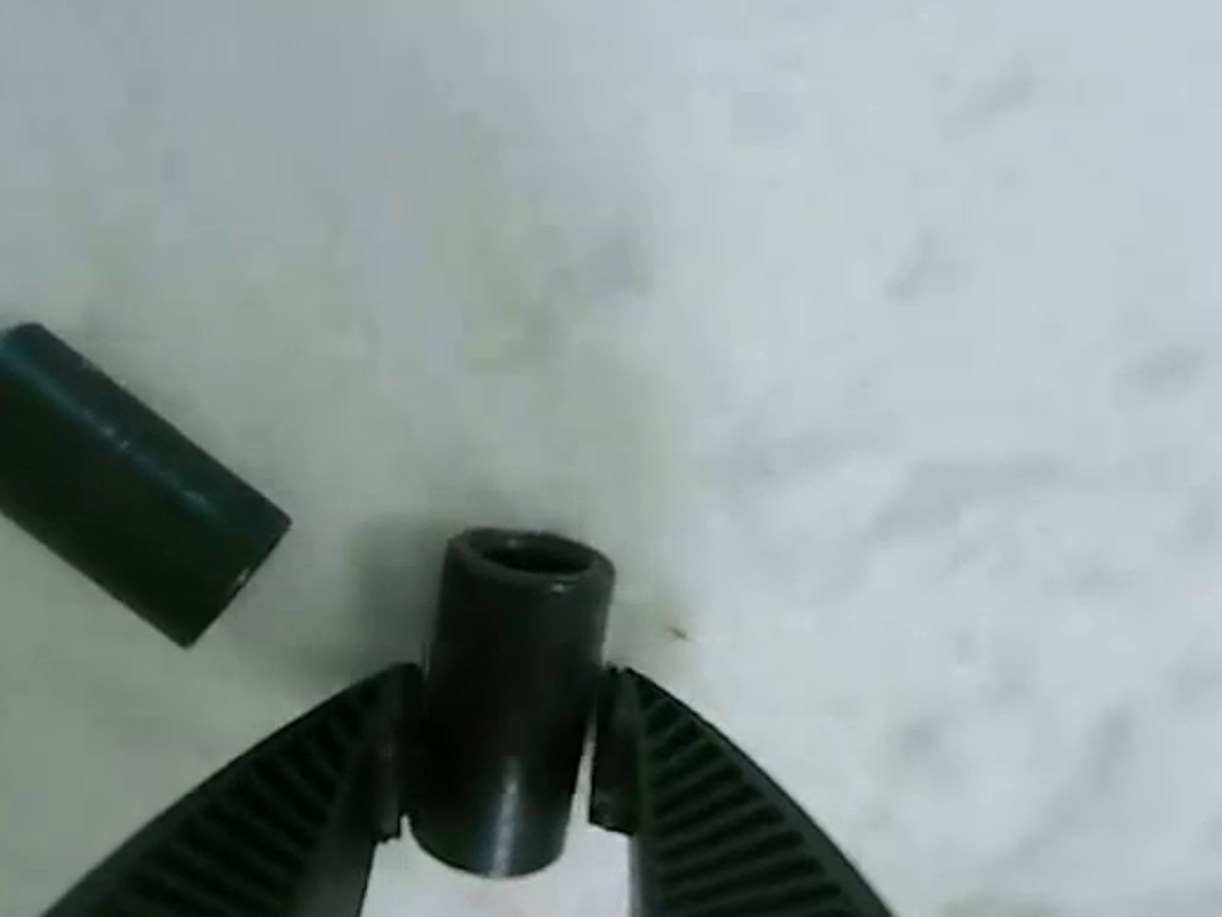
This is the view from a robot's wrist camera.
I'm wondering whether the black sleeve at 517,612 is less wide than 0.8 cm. no
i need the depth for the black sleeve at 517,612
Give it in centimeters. about 12 cm
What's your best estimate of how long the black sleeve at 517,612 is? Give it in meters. about 0.04 m
